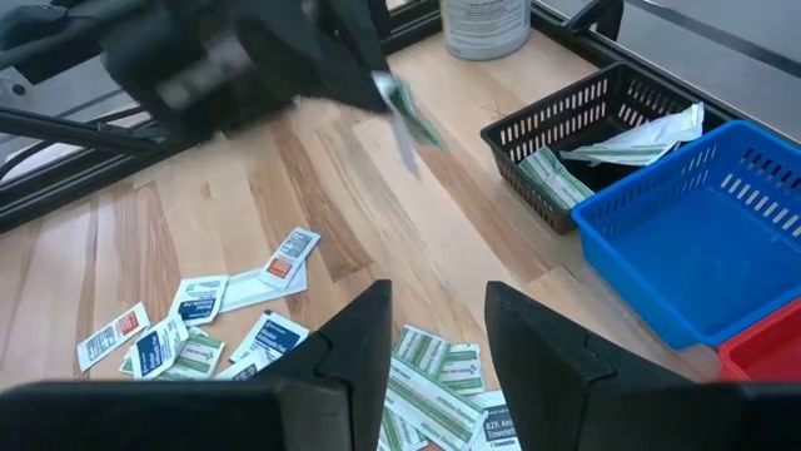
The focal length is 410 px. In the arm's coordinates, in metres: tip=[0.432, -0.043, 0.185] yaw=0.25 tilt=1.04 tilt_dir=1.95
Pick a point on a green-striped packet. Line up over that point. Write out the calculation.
Green-striped packet: at (459, 375)
Where the gripper would land: (481, 438)
Error right in the image ≈ -0.010 m
Error up in the image ≈ 0.041 m
Image right, in the arm's axes = (cos(yaw), sin(yaw)) = (cos(0.25), sin(0.25)) = (0.969, 0.247)
Image up, in the arm's axes = (-sin(yaw), cos(yaw)) = (-0.247, 0.969)
Move = error right * image right + error up * image up = -0.010 * (0.969, 0.247) + 0.041 * (-0.247, 0.969) = (-0.020, 0.037) m
Target = tip + move = (0.432, -0.043) + (-0.020, 0.037) = (0.412, -0.006) m
Length of the move = sqrt((-0.020)^2 + 0.037^2) = 0.042 m
Lined up before the move (within 0.02 m)? 0.042 >= 0.02, so no
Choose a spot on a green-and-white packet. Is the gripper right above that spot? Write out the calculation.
Green-and-white packet: at (441, 414)
Where the gripper would land: (481, 438)
Error right in the image ≈ -0.025 m
Error up in the image ≈ 0.016 m
Image right, in the arm's axes = (cos(yaw), sin(yaw)) = (cos(0.25), sin(0.25)) = (0.969, 0.247)
Image up, in the arm's axes = (-sin(yaw), cos(yaw)) = (-0.247, 0.969)
Move = error right * image right + error up * image up = -0.025 * (0.969, 0.247) + 0.016 * (-0.247, 0.969) = (-0.028, 0.009) m
Target = tip + move = (0.432, -0.043) + (-0.028, 0.009) = (0.404, -0.034) m
Length of the move = sqrt((-0.028)^2 + 0.009^2) = 0.029 m
Lined up (within 0.02 m)? 0.029 >= 0.02, so no
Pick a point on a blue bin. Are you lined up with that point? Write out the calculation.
Blue bin: at (691, 227)
Where the gripper would land: (481, 438)
Error right in the image ≈ 0.177 m
Error up in the image ≈ 0.141 m
Image right, in the arm's axes = (cos(yaw), sin(yaw)) = (cos(0.25), sin(0.25)) = (0.969, 0.247)
Image up, in the arm's axes = (-sin(yaw), cos(yaw)) = (-0.247, 0.969)
Move = error right * image right + error up * image up = 0.177 * (0.969, 0.247) + 0.141 * (-0.247, 0.969) = (0.137, 0.180) m
Target = tip + move = (0.432, -0.043) + (0.137, 0.180) = (0.569, 0.137) m
Length of the move = sqrt(0.137^2 + 0.180^2) = 0.226 m
Lined up (within 0.02 m)? 0.226 >= 0.02, so no
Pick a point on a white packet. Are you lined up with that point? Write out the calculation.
White packet: at (132, 321)
Where the gripper would land: (481, 438)
Error right in the image ≈ -0.304 m
Error up in the image ≈ 0.104 m
Image right, in the arm's axes = (cos(yaw), sin(yaw)) = (cos(0.25), sin(0.25)) = (0.969, 0.247)
Image up, in the arm's axes = (-sin(yaw), cos(yaw)) = (-0.247, 0.969)
Move = error right * image right + error up * image up = -0.304 * (0.969, 0.247) + 0.104 * (-0.247, 0.969) = (-0.320, 0.026) m
Target = tip + move = (0.432, -0.043) + (-0.320, 0.026) = (0.112, -0.017) m
Length of the move = sqrt((-0.320)^2 + 0.026^2) = 0.321 m
Lined up (within 0.02 m)? 0.321 >= 0.02, so no
